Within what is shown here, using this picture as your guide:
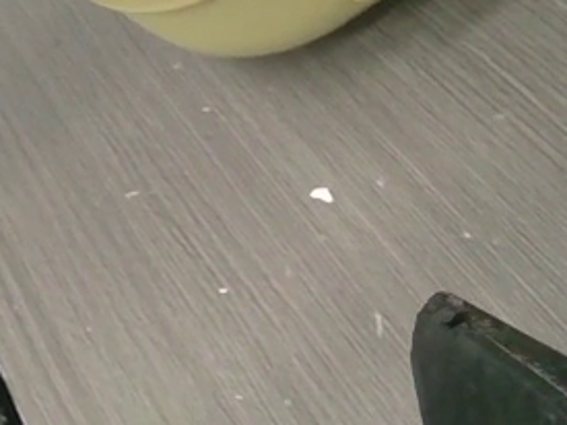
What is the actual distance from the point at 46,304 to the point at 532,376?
0.384 m

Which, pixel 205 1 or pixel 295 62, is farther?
pixel 295 62

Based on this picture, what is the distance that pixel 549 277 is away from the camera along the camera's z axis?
0.354 m

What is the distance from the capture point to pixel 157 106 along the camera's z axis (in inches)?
18.27

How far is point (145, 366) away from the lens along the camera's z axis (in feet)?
1.382

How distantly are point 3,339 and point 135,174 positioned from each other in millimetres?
115

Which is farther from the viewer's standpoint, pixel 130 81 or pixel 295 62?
pixel 130 81

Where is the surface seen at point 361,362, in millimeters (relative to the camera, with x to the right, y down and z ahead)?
(31, 62, 376)

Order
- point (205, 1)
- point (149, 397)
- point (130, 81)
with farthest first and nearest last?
point (130, 81)
point (149, 397)
point (205, 1)

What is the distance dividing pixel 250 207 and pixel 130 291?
0.075 meters

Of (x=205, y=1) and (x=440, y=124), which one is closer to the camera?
(x=205, y=1)

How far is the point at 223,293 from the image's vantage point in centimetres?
41.5

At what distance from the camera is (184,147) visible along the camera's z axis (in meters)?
0.449

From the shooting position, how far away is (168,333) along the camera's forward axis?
42.1cm

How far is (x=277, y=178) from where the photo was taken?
0.420 meters

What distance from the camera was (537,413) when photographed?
10.6cm

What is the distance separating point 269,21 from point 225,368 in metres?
0.154

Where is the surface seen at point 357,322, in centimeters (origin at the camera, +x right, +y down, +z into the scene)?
(3.0, 4.6, 38.2)

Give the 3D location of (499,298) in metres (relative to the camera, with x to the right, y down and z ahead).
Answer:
(0.082, 0.033, 0.359)

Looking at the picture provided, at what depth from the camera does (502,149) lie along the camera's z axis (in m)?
0.376

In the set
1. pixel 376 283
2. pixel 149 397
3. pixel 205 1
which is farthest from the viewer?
pixel 149 397

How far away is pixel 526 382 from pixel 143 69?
395 mm
